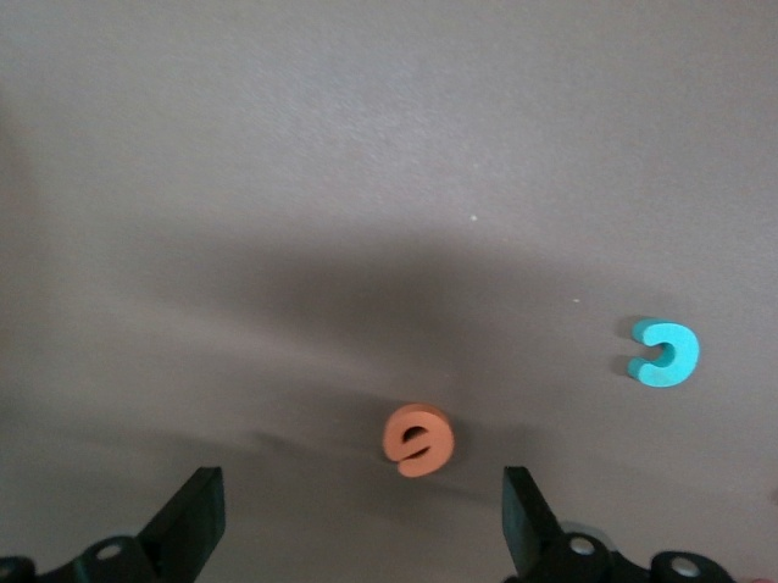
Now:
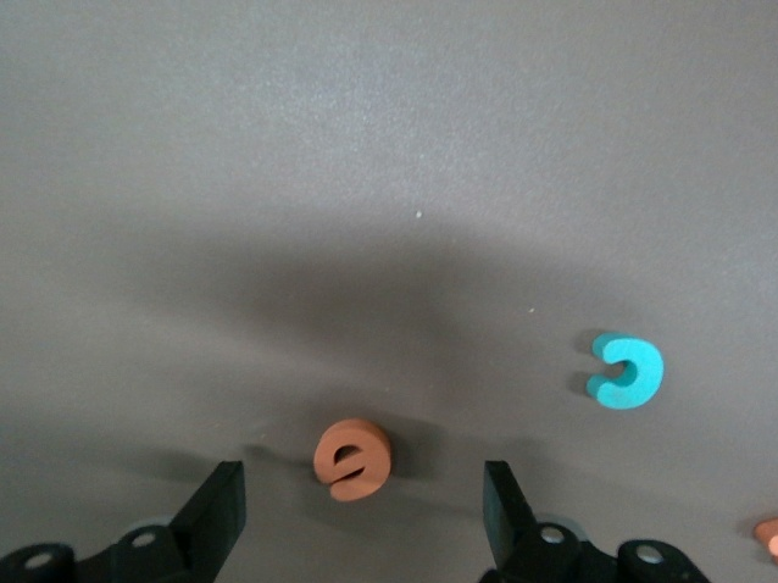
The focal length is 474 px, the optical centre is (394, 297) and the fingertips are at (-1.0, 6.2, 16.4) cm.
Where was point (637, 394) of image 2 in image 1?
[675, 373]
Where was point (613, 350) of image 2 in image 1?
[652, 334]
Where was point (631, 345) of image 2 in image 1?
[668, 329]
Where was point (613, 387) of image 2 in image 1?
[653, 367]
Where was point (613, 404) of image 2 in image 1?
[654, 382]
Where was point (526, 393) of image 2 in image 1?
[572, 376]
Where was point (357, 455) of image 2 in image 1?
[423, 436]
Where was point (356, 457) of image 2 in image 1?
[422, 438]
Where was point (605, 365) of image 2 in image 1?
[645, 347]
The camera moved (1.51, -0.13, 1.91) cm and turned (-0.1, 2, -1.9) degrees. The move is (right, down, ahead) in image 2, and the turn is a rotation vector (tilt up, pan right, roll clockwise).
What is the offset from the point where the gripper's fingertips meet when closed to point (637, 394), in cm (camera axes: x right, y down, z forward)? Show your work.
In image 1: (675, 373)
Lens distortion: small
Without the rotation = (675, 373) rotated by (0.1, -2, 1.9) degrees = (650, 379)
Parallax in y = 379 − 394 = -15 px
Pixels from centre = 379 − 297 = 82 px
Depth = (focal length × move down − pixels from centre × move ahead) ÷ parallax = (474 × (-0.13) − 82 × 1.91) ÷ (-15) = (-61.62 − 156.62) ÷ (-15) = -218.24 ÷ (-15) = 14.5 cm
Right of the camera = (x − centre x) × depth ÷ focal length = (637 − 394) × 14.5 ÷ 474 = 7.4 cm
Down from the camera = (y − centre y) × depth ÷ focal length = (394 − 297) × 14.5 ÷ 474 = 3.0 cm
Offset = (right, down, depth) − fingertips = (7.4, 3.0, 14.5) − (-1.0, 6.2, 16.4) = (8.4, -3.2, -1.9) cm
Between the fingers? no
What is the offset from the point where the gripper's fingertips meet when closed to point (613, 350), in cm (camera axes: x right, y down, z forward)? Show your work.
In image 1: (652, 334)
Lens distortion: small
Without the rotation = (652, 334) rotated by (0.1, -2, 1.9) degrees = (630, 341)
Parallax in x = 630 − 613 = 17 px
Pixels from centre = 630 − 394 = 236 px
Depth = (focal length × move right − pixels from centre × move ahead) ÷ parallax = (474 × 1.51 − 236 × 1.91) ÷ 17 = (715.74 − 450.76) ÷ 17 = 264.98 ÷ 17 = 15.6 cm
Right of the camera = (x − centre x) × depth ÷ focal length = (613 − 394) × 15.6 ÷ 474 = 7.2 cm
Down from the camera = (y − centre y) × depth ÷ focal length = (350 − 297) × 15.6 ÷ 474 = 1.7 cm
Offset = (right, down, depth) − fingertips = (7.2, 1.7, 15.6) − (-1.0, 6.2, 16.4) = (8.2, -4.5, -0.8) cm
Between the fingers? no
